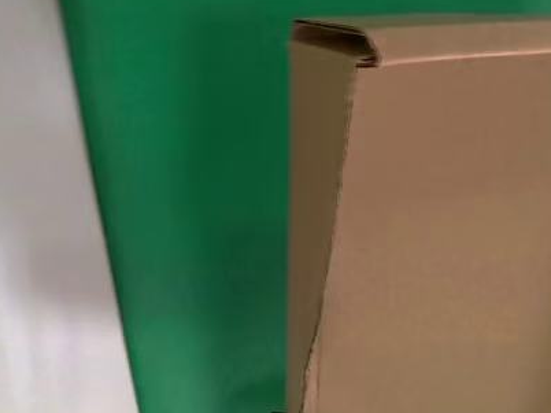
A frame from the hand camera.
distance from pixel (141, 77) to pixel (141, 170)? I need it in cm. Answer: Close to 3.9 cm.
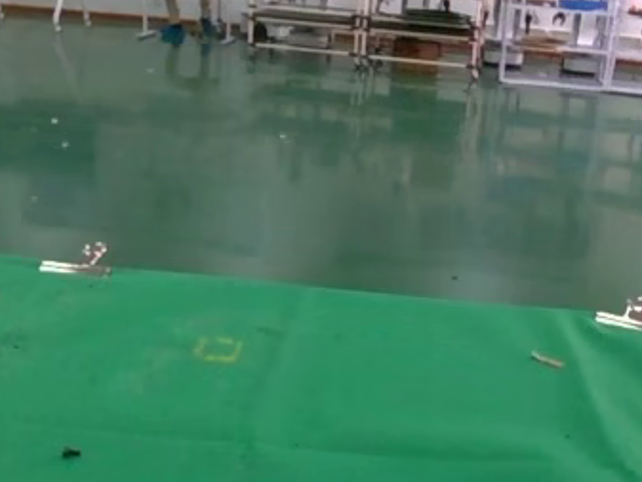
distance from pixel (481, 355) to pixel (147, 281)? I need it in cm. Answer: Close to 36.4 cm.
